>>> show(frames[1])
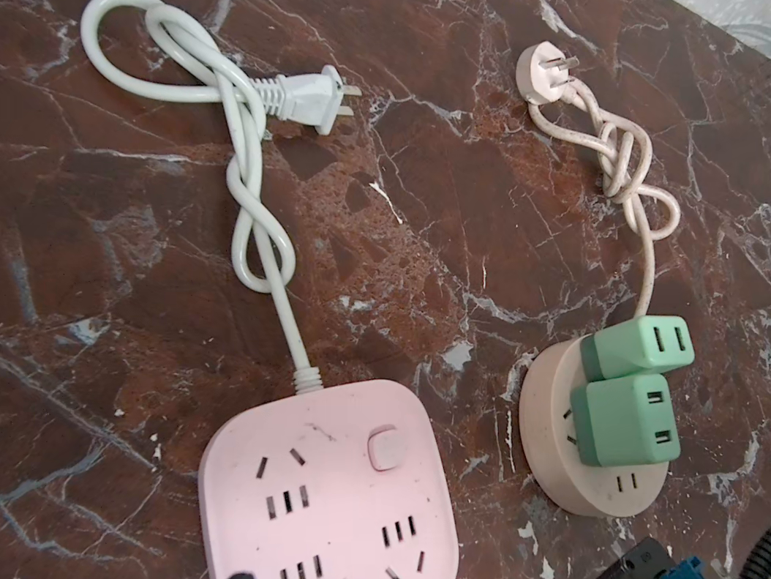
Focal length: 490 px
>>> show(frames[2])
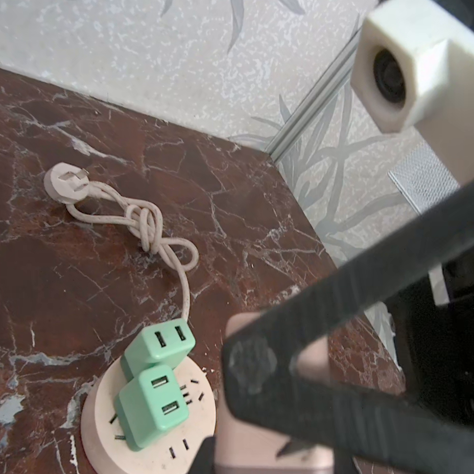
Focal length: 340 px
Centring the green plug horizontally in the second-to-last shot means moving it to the left.
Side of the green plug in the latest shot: left.
